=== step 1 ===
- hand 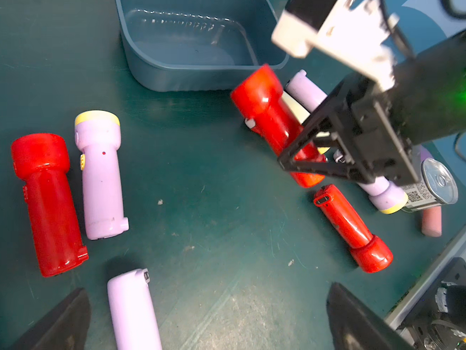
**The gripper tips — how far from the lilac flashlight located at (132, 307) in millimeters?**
Around 150 millimetres

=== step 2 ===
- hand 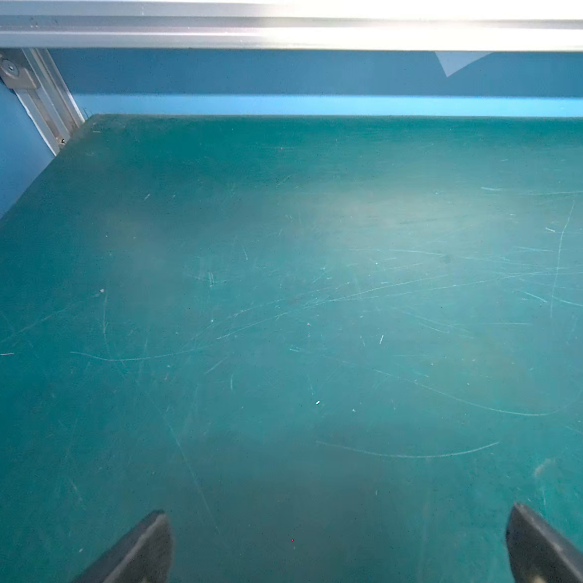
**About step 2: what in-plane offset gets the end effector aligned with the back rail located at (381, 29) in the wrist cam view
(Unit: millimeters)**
Right: 37 millimetres, then up: 159 millimetres

